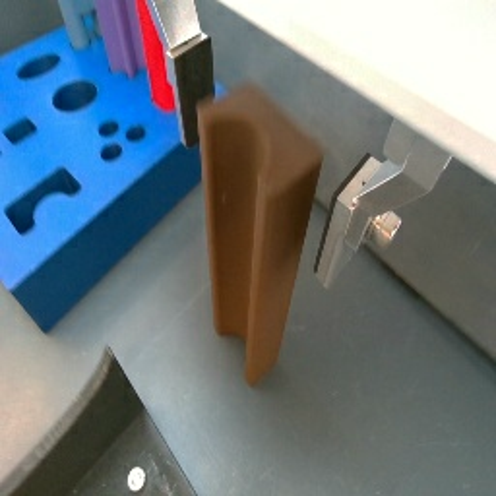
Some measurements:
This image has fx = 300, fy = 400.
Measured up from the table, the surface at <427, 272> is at 19 mm.
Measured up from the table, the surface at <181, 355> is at 0 mm.
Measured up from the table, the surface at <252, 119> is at 151 mm.
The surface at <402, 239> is 23 mm above the table.
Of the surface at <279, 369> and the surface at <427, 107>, the surface at <427, 107> is higher.
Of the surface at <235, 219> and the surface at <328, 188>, the surface at <328, 188> is lower.
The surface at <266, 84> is 42 mm above the table.
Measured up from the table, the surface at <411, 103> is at 180 mm.
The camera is 224 mm above the table.
